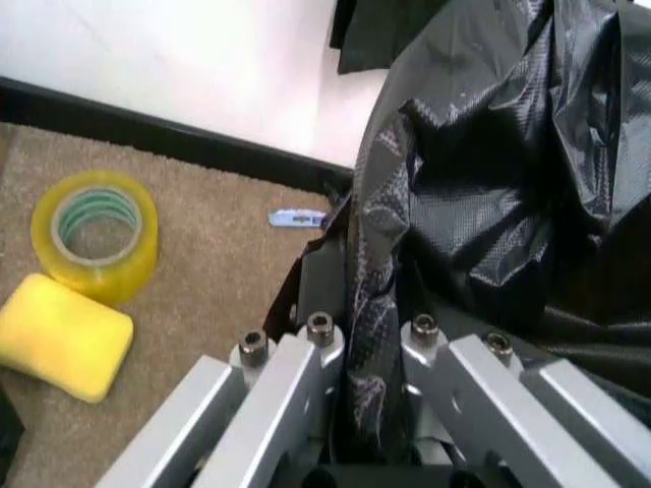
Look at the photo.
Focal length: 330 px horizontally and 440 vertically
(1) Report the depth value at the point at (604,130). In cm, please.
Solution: ~13.1 cm
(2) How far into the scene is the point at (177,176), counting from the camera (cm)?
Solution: ~48.5 cm
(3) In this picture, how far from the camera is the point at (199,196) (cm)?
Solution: ~48.9 cm
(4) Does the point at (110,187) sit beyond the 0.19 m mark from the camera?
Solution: Yes
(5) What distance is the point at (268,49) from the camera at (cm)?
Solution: ~39.2 cm
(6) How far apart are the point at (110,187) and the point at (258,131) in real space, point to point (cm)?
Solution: ~19.5 cm
